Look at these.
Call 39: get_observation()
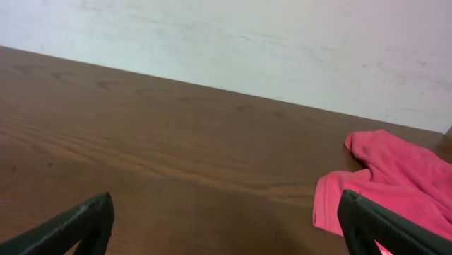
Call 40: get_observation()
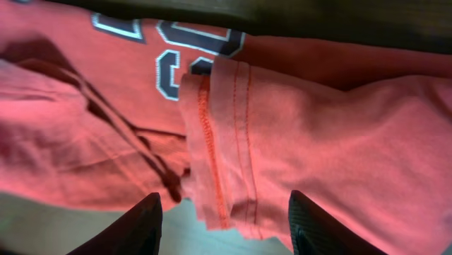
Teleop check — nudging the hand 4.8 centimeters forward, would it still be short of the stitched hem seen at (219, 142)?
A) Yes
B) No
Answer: B
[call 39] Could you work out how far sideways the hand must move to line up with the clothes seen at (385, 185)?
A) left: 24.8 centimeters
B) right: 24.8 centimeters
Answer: B
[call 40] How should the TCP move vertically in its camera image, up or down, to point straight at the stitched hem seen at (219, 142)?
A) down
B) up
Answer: B
